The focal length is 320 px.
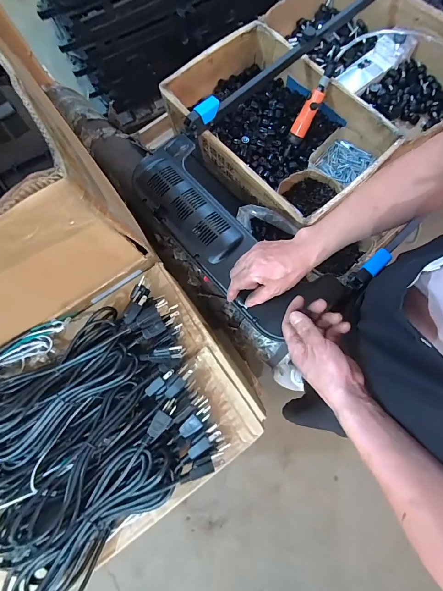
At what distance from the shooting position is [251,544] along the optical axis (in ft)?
4.376

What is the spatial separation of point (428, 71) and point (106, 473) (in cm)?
120.2

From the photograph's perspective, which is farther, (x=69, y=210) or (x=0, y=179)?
(x=0, y=179)

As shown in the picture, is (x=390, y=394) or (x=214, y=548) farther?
(x=214, y=548)

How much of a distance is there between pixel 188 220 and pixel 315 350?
13.27 inches

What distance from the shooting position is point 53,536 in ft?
1.570

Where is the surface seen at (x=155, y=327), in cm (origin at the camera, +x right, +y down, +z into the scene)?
(-10.3, 4.4, 52.5)

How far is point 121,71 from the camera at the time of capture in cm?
144.7

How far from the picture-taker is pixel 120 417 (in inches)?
20.89

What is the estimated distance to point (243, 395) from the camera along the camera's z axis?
0.535m

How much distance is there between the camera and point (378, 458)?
0.398 metres

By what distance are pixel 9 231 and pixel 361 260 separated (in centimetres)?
67.7

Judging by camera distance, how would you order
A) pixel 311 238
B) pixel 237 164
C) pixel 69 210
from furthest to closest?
pixel 237 164
pixel 311 238
pixel 69 210

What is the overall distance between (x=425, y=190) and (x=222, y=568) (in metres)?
1.516

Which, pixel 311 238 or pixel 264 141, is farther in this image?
pixel 264 141

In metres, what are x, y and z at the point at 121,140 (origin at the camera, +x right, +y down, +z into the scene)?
(-0.233, -0.371, 0.727)

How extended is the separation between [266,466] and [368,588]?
0.599 metres

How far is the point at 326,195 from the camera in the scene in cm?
77.0

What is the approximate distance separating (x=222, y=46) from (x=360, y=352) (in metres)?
0.817

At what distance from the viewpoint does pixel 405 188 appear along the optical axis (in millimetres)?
409

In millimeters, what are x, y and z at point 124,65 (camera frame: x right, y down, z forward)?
(-459, -1104, 1429)

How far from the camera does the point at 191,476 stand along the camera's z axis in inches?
19.09

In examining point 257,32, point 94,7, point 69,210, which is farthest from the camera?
point 94,7
